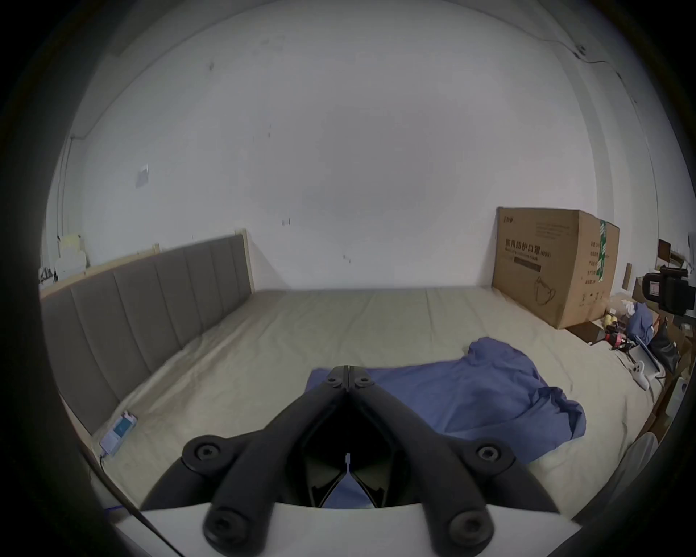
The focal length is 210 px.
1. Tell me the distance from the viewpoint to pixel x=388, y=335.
66.5 centimeters.
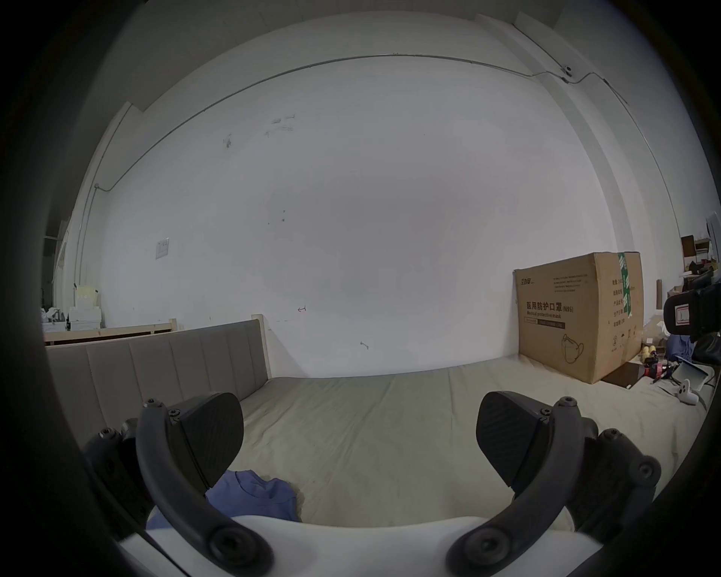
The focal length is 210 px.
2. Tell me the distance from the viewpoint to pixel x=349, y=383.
100.5 centimeters.
